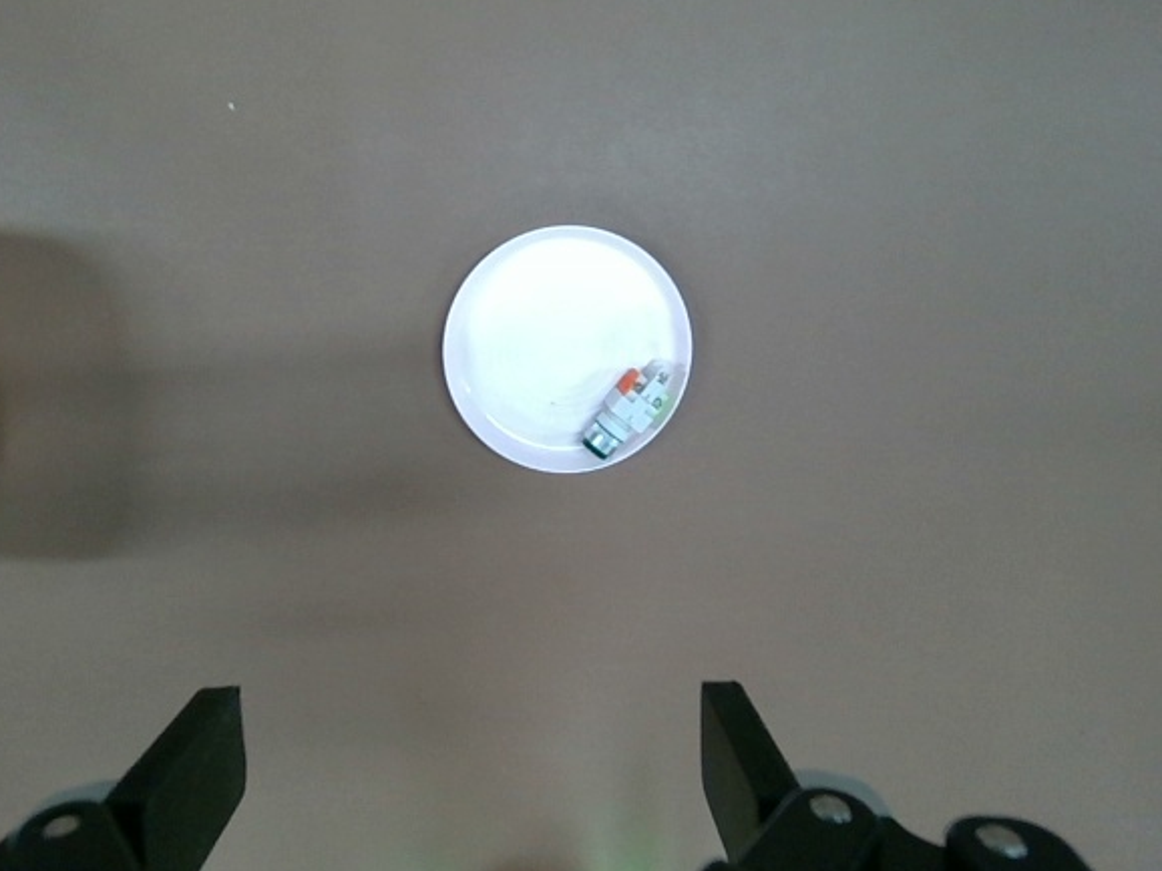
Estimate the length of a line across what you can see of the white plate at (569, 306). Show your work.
True size ≈ 18.4 cm
Edge pixels: (443, 349), (690, 349)
Apparent size = 690 - 443 = 247 px
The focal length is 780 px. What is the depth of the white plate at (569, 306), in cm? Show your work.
Distance from the camera = focal length * true size / apparent size = 780 * 18.4 / 247 = 58.1 cm
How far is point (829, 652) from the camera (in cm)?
65.4
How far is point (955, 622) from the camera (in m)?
0.651
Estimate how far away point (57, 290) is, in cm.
57.7
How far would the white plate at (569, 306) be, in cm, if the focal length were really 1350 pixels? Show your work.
Distance from the camera = focal length * true size / apparent size = 1350 * 18.4 / 247 = 100.6 cm
